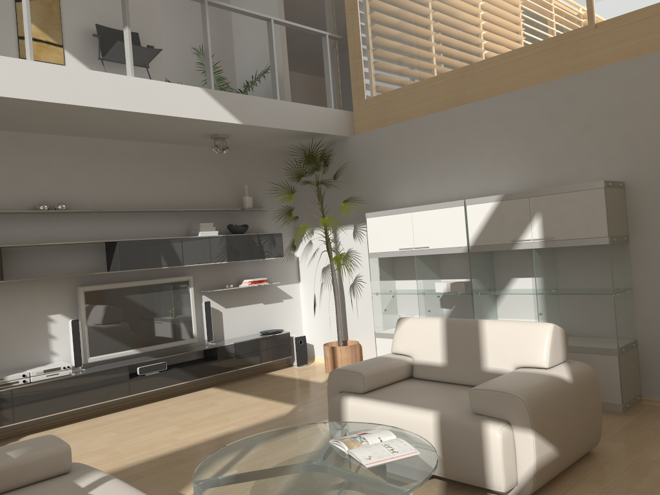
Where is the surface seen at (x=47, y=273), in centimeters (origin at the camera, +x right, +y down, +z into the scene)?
(-263, 24, 532)

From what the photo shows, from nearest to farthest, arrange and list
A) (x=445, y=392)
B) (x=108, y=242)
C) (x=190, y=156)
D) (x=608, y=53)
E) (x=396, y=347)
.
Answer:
(x=445, y=392) → (x=396, y=347) → (x=608, y=53) → (x=108, y=242) → (x=190, y=156)

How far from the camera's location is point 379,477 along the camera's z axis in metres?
2.56

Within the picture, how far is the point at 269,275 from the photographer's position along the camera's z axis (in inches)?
280

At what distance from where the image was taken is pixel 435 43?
5.85 meters

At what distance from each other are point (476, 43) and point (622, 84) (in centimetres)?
152

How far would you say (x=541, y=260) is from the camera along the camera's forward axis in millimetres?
4763

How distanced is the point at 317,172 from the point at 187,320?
2387 millimetres

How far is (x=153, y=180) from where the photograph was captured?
6.11 meters

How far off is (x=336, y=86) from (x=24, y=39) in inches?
130

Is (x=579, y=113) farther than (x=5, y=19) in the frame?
No

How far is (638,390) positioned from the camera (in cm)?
447

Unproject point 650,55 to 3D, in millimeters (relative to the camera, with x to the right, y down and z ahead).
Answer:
(2433, -1463, 4346)

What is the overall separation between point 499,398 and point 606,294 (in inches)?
83.9

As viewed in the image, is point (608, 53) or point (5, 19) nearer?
point (608, 53)

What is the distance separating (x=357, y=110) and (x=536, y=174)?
2.42 metres

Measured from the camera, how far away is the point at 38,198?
209 inches

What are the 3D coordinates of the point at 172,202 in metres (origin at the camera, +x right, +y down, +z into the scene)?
(-1.72, -0.50, 6.25)

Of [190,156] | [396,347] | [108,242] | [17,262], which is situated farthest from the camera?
[190,156]

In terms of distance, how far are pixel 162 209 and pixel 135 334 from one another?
1.31 m

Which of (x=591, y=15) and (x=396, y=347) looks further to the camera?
(x=591, y=15)

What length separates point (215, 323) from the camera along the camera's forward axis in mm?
6537

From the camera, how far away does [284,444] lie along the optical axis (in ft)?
10.2
